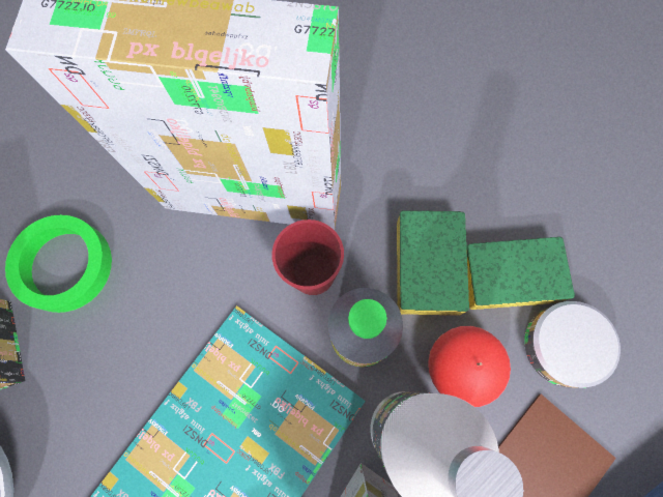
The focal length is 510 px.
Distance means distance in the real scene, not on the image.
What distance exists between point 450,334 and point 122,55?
362 millimetres

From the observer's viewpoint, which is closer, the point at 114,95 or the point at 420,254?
the point at 114,95

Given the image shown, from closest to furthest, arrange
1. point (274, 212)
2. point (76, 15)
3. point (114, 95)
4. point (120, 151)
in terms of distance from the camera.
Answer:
point (76, 15), point (114, 95), point (120, 151), point (274, 212)

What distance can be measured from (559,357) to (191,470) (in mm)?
380

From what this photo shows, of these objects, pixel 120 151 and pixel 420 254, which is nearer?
pixel 120 151

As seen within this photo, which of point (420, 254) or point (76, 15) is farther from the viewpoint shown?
point (420, 254)

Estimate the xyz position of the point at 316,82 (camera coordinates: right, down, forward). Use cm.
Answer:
(-0.9, -9.7, 29.7)

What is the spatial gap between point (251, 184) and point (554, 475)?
408mm

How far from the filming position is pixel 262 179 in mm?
456

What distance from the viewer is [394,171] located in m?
0.591

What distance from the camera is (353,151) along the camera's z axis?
1.966 feet

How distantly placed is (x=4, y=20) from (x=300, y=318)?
0.553m

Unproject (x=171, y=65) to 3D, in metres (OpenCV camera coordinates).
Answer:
(-0.095, -0.109, 0.302)

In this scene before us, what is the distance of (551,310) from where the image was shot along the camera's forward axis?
511 millimetres

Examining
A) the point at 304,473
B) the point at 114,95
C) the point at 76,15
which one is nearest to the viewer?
the point at 76,15

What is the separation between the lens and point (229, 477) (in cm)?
50.0

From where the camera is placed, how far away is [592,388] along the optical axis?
52.3 centimetres

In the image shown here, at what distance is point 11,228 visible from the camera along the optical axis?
1.917 feet

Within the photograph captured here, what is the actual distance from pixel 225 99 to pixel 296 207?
0.649 ft

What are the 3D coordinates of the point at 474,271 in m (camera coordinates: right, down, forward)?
(0.148, 0.024, 0.524)

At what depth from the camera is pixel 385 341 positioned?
0.425 m

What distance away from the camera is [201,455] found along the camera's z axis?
0.506m

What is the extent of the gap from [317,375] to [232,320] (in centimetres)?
10.7
